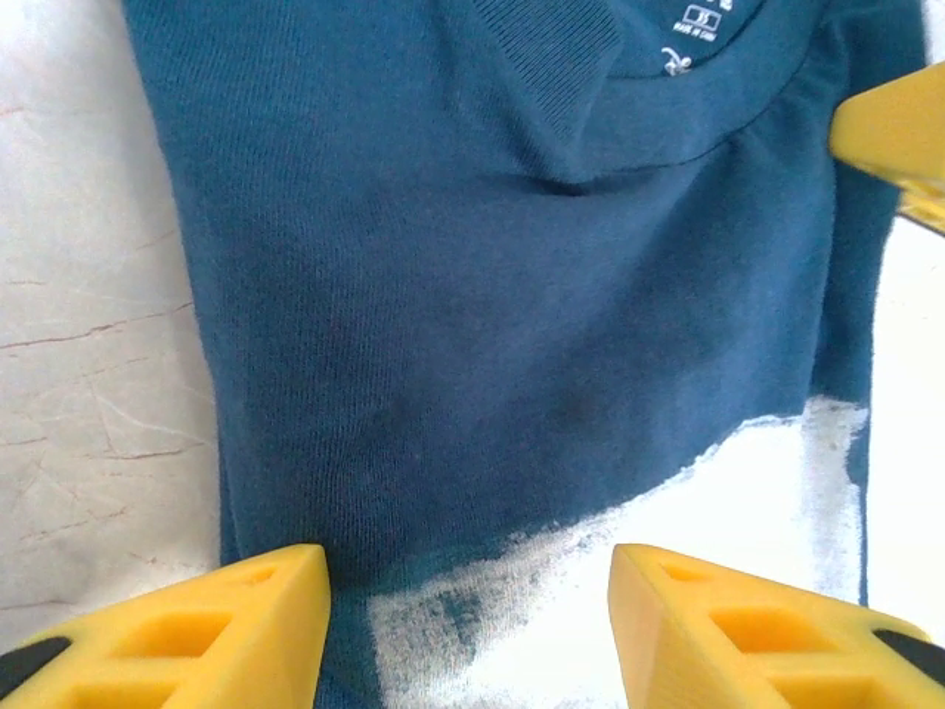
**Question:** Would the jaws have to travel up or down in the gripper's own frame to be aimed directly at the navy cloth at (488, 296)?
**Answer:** up

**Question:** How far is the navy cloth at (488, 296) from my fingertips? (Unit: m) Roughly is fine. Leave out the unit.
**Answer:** 0.06

